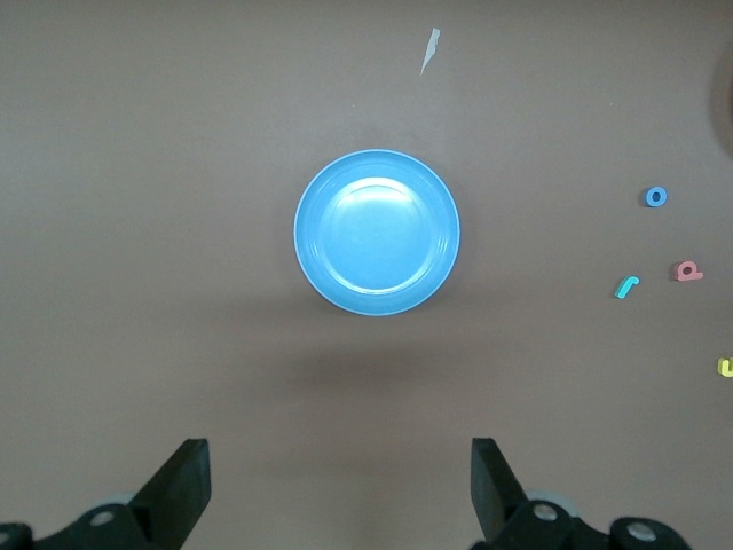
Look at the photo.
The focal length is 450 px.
(1) Can you tell how far the point at (5, 321) is from the camera, in m?
Solution: Around 0.560 m.
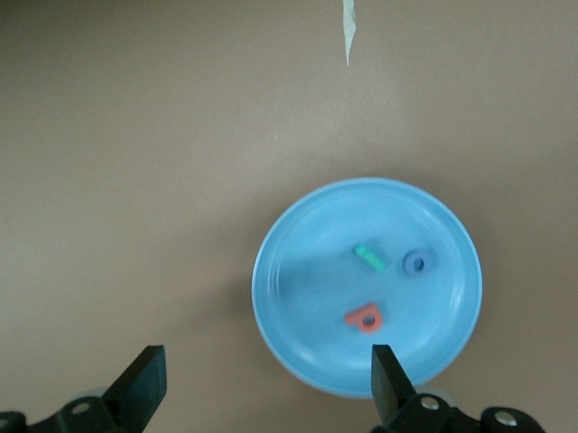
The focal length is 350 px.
(2) Can you tell how far the point at (472, 214) is from the camera, in m?
Solution: Around 0.310 m.
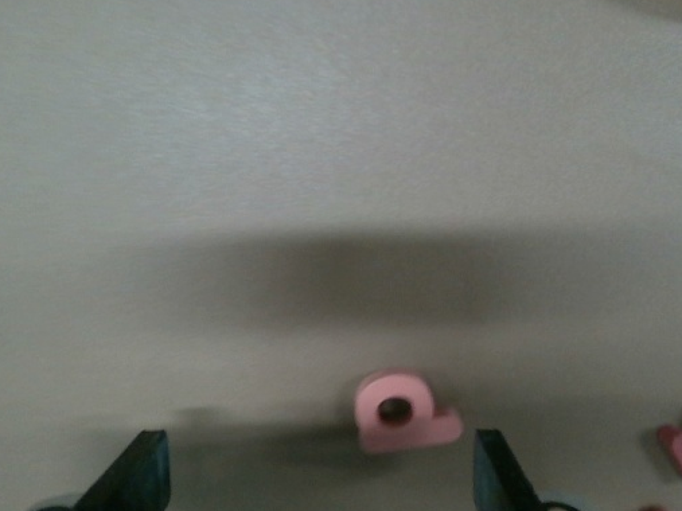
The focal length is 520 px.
(3) Can you tell how far the point at (26, 39) is from the camera, in m?
Solution: Around 0.157 m.
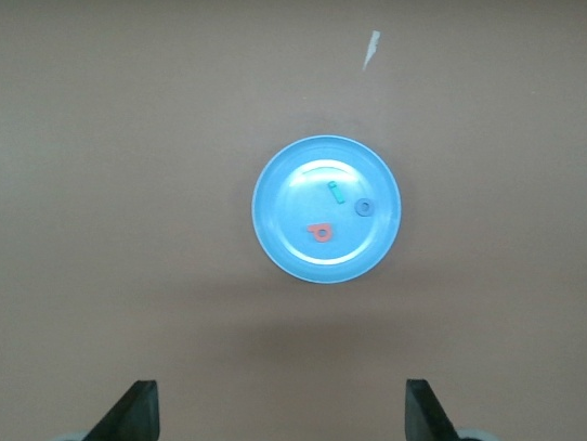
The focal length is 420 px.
(4) Can you tell how far the point at (460, 373) is from the camera, in m?
Solution: Around 0.587 m.
